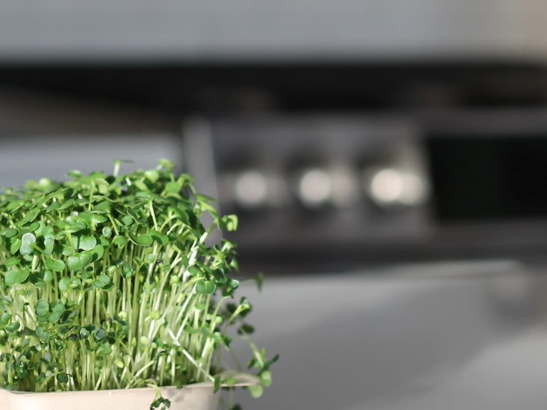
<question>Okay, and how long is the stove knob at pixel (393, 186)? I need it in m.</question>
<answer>0.05 m.</answer>
